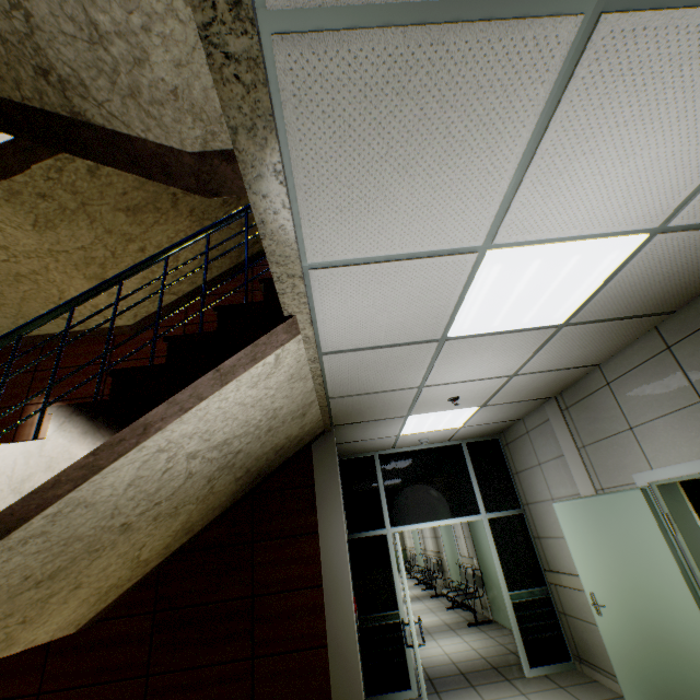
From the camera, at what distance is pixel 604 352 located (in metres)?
3.51

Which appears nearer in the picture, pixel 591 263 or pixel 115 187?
pixel 591 263

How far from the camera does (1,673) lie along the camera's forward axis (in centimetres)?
338

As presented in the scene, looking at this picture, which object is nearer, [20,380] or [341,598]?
[341,598]

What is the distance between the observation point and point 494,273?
2.13 m

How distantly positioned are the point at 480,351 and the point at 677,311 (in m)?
1.62

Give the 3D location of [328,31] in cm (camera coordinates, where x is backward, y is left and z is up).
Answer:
(-101, 6, 92)

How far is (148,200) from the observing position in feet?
13.0

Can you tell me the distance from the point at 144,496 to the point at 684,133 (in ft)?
11.5

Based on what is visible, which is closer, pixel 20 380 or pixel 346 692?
pixel 346 692

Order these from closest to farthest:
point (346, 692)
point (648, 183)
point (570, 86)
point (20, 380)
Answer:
point (570, 86) → point (648, 183) → point (346, 692) → point (20, 380)

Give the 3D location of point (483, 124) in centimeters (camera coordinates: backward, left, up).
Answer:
(-131, -50, 84)

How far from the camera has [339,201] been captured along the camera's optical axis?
5.00 ft

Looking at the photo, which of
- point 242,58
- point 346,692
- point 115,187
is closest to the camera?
point 242,58

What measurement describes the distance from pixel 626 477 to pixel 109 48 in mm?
5043

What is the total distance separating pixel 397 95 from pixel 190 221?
159 inches

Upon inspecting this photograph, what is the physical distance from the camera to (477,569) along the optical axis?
27.1 ft

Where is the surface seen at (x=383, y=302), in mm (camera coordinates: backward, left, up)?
(-2236, -213, 304)

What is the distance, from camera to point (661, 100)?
4.32 feet

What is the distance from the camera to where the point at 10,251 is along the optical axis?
3.63 metres

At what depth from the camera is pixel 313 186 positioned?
1.44 metres

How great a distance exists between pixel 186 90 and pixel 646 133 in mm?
1818

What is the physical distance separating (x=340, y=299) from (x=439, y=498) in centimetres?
497
